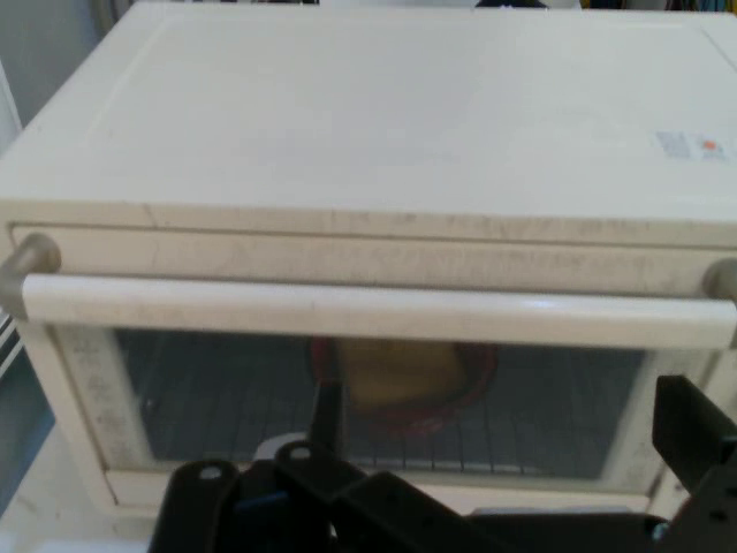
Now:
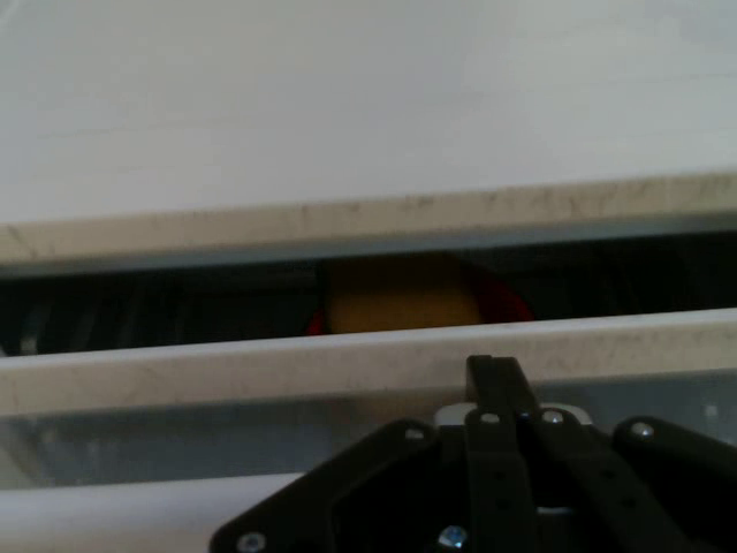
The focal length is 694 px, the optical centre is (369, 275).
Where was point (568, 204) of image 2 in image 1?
[499, 229]
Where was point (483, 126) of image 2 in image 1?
[453, 176]
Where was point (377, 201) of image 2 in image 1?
[379, 213]
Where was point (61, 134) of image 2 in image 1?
[176, 151]
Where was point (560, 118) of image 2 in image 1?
[503, 176]
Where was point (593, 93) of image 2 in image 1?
[527, 164]
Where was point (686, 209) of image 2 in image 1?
[574, 240]
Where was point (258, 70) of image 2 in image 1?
[309, 125]
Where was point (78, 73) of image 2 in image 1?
[185, 113]
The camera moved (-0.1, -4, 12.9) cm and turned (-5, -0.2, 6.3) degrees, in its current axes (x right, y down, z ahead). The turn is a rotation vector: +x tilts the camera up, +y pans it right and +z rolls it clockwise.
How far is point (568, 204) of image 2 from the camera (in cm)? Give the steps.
In image 1: (499, 229)
Lens distortion: small
With the camera's turn undone = (499, 229) rotated by (5, 0.2, -6.3) degrees = (494, 153)
Shift in x = 494 - 568 = -74 px
Pixels from centre = 494 - 369 = 125 px
Depth = (focal length * move right - pixels from centre * move ahead) / shift = (694 * (-0.1) - 125 * 12.9) / (-74) = (-69.4 - 1612.5) / (-74) = -1681.9 / (-74) = 22.7 cm
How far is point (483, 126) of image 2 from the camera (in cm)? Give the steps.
In image 1: (453, 176)
Lens distortion: small
With the camera's turn undone = (453, 176) rotated by (5, 0.2, -6.3) degrees = (442, 104)
Shift in x = 442 - 483 = -41 px
Pixels from centre = 442 - 369 = 73 px
Depth = (focal length * move right - pixels from centre * move ahead) / shift = (694 * (-0.1) - 73 * 12.9) / (-41) = (-69.4 - 941.7) / (-41) = -1011.1 / (-41) = 24.7 cm
